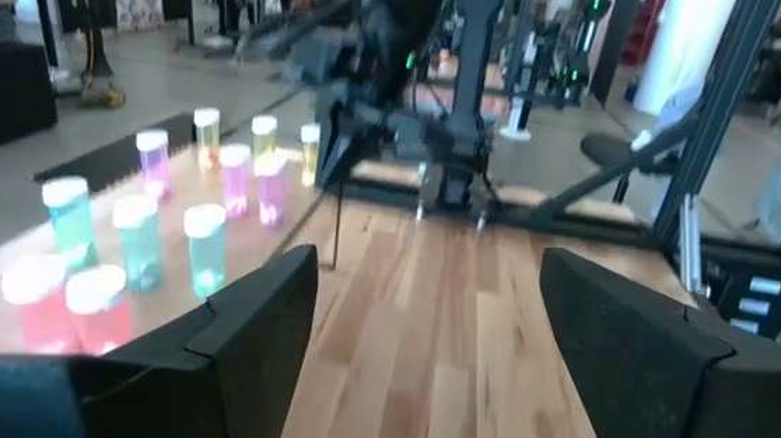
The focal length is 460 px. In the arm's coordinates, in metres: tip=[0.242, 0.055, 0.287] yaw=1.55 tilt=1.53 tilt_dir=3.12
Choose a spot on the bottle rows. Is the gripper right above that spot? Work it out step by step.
Bottle rows: at (136, 237)
Where the gripper would land: below the picture
Error right in the picture ≈ -0.177 m
Error up in the picture ≈ 0.173 m
Picture right, in the arm's axes = (cos(yaw), sin(yaw)) = (cos(1.55), sin(1.55)) = (0.021, 1.000)
Picture up, in the arm's axes = (-sin(yaw), cos(yaw)) = (-1.000, 0.021)
Move = error right * picture right + error up * picture up = -0.177 * (0.021, 1.000) + 0.173 * (-1.000, 0.021) = (-0.177, -0.173) m
Target = tip + move = (0.242, 0.055) + (-0.177, -0.173) = (0.065, -0.118) m
Distance to move = sqrt((-0.177)^2 + (-0.173)^2) = 0.248 m
Lined up (within 0.02 m)? 0.248 >= 0.02, so no
